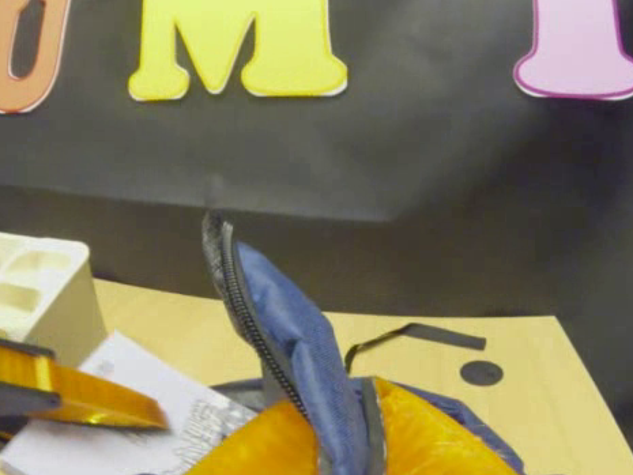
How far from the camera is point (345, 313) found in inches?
26.64

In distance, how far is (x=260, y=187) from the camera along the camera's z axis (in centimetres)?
61.3

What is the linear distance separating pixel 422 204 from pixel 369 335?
0.727 ft

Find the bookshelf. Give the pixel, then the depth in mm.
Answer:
(34, 297), 397 mm

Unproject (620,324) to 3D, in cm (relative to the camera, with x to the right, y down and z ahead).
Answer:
(44.1, 15.3, 53.7)

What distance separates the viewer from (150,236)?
2.273 ft

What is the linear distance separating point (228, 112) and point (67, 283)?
0.349m

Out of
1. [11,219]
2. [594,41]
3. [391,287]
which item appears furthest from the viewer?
[11,219]

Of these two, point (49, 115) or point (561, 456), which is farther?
point (49, 115)

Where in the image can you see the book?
(102, 453)

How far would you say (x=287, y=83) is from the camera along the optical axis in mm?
567

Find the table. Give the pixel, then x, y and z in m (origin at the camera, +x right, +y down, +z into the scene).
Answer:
(558, 448), at (0.244, 0.253, 0.364)

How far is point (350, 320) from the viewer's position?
65.8cm

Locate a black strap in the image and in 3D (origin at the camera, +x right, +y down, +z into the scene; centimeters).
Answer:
[422, 334], at (14.8, 15.5, 60.8)

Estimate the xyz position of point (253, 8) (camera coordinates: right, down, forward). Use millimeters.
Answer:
(-92, -359, 546)

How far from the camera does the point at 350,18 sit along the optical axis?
0.511 meters

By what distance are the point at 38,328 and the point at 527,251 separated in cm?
59.0

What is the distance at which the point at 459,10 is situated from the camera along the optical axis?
0.460 m

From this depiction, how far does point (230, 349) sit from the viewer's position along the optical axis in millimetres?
584

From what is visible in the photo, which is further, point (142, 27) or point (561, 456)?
point (142, 27)

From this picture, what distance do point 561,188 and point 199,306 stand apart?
0.564 m
